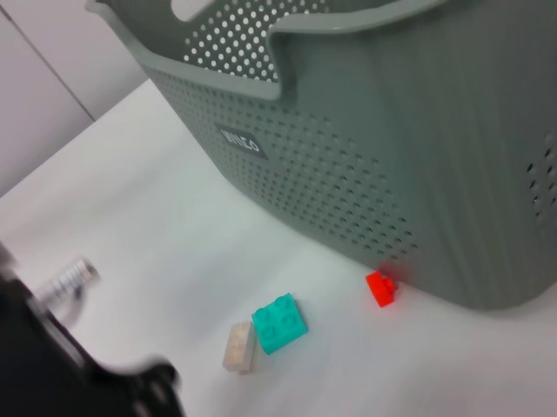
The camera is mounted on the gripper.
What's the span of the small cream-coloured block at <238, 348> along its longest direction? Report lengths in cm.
I'd guess 3.5cm.

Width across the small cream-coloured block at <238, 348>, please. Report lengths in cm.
Around 2.1cm, I'd say.

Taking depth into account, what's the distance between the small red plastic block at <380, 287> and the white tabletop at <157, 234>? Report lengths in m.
Looks like 0.255m.

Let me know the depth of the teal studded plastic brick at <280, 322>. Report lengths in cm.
Roughly 34.9cm from the viewpoint.

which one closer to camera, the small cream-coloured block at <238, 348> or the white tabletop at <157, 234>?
The small cream-coloured block, by the look of it.

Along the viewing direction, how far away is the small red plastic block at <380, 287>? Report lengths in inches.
Looks like 12.9in.

